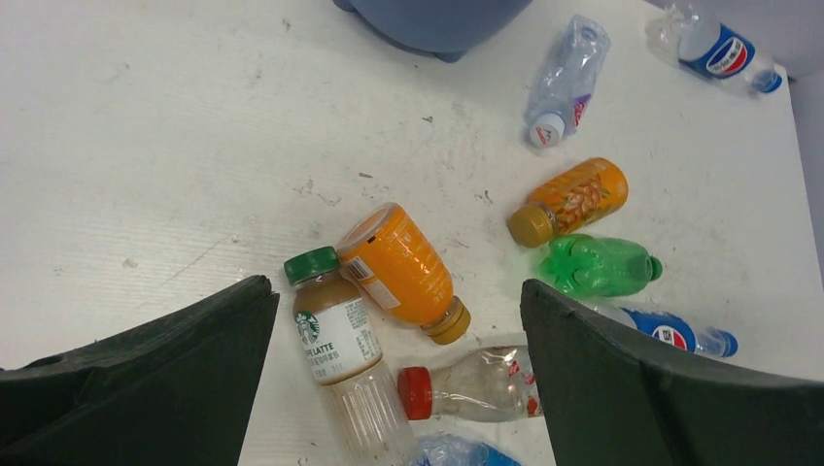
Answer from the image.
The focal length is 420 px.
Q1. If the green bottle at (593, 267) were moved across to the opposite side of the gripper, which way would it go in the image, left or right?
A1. left

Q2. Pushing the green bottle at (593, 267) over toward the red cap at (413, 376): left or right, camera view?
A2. left

